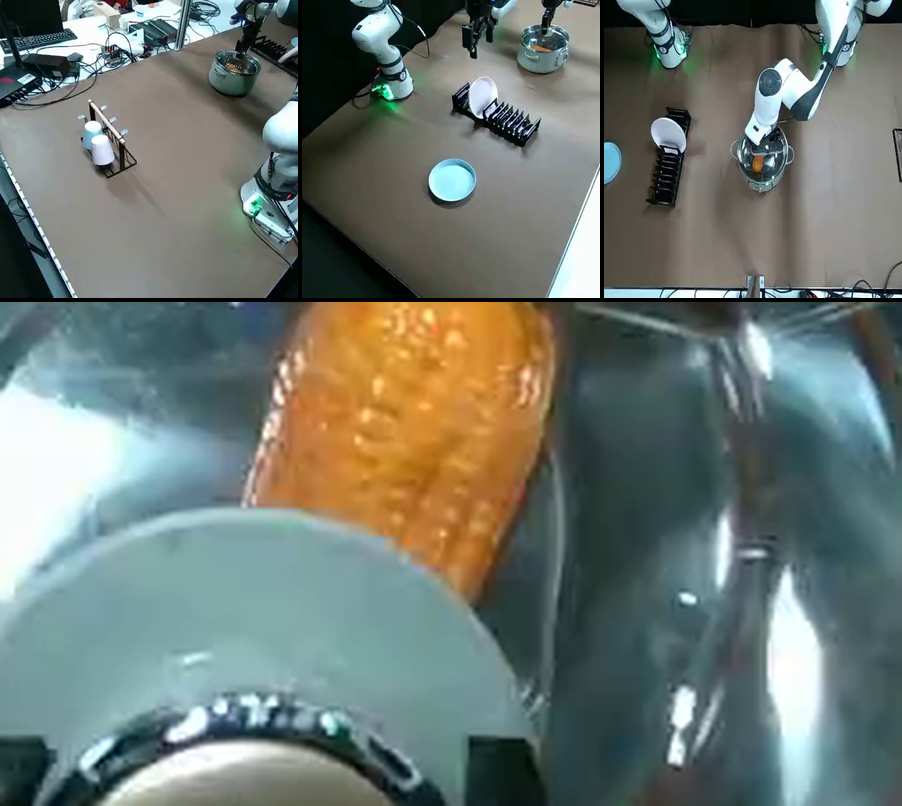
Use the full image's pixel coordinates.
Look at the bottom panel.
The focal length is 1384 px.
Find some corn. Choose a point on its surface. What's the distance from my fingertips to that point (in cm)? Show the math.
Where the fingertips would meet: pixel (260, 803), depth ~ 15.6 cm
Corn: pixel (407, 399), depth ~ 24.1 cm
Ahead = object depth - fingertip depth = 24.1 - 15.6 = 8.5 cm
Right of the fingertips ~ 2.1 cm
Down from the fingertips ~ -4.3 cm
Straight-line distance = sqrt(ahead**2 + right**2 + down**2) = sqrt(8.5**2 + 2.1**2 + (-4.3)**2) = 9.8 cm
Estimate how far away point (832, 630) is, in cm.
21.8
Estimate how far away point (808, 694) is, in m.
0.22
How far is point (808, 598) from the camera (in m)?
0.22
